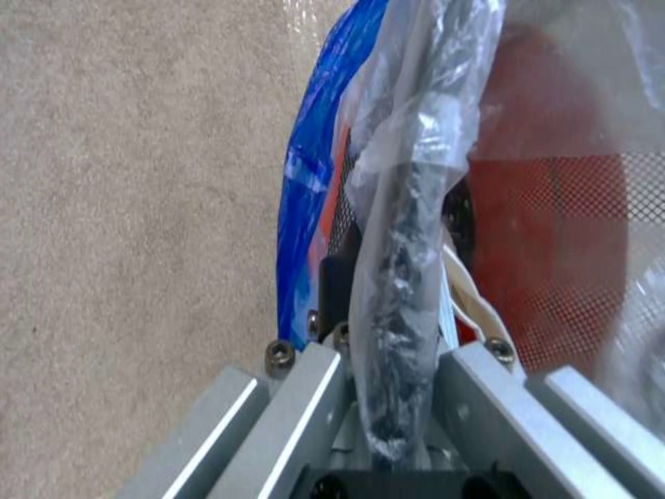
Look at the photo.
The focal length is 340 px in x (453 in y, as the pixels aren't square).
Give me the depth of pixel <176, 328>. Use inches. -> 13.9 in
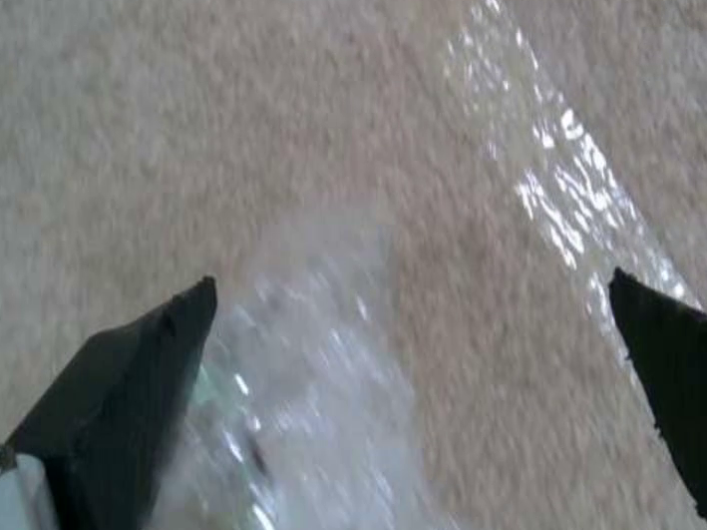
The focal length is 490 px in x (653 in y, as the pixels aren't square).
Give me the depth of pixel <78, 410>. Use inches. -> 3.0 in
